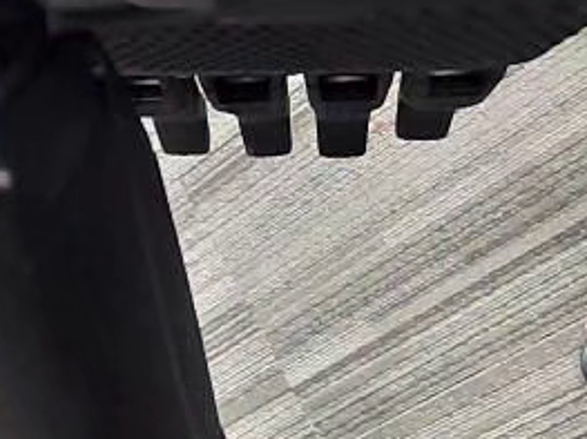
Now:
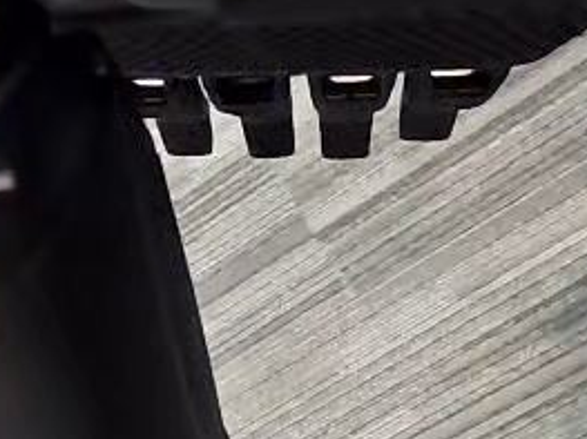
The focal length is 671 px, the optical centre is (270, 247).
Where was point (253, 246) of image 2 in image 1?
[242, 393]
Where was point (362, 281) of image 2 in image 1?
[339, 437]
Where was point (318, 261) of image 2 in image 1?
[299, 414]
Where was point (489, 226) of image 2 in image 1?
[455, 396]
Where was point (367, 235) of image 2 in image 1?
[343, 393]
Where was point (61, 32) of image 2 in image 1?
on the gripper
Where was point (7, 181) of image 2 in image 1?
on the gripper
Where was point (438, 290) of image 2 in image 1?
out of view
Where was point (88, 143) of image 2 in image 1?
on the gripper
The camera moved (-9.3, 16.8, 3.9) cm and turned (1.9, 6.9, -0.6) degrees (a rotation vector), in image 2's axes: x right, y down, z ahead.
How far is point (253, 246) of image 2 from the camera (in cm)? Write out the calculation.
Match in image 1: (242, 393)
Lens distortion: small
With the camera's turn undone = (242, 393) rotated by (-1.9, -6.9, 0.6) degrees = (158, 418)
Shift in y = 418 - 246 = 172 px
Pixels from centre = 418 - 247 = 171 px
Depth = (focal length · move down - pixels from centre · move ahead) / shift = (671 · 16.8 - 171 · 3.9) / 172 = (11272.8 - 666.9) / 172 = 10605.9 / 172 = 61.7 cm
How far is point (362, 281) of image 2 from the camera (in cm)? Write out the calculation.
Match in image 1: (339, 437)
Lens distortion: small
With the camera's turn undone = (339, 437) rotated by (-1.9, -6.9, 0.6) degrees = (256, 461)
Shift in y = 461 - 281 = 180 px
Pixels from centre = 461 - 247 = 214 px
Depth = (focal length · move down - pixels from centre · move ahead) / shift = (671 · 16.8 - 214 · 3.9) / 180 = (11272.8 - 834.6) / 180 = 10438.2 / 180 = 58.0 cm
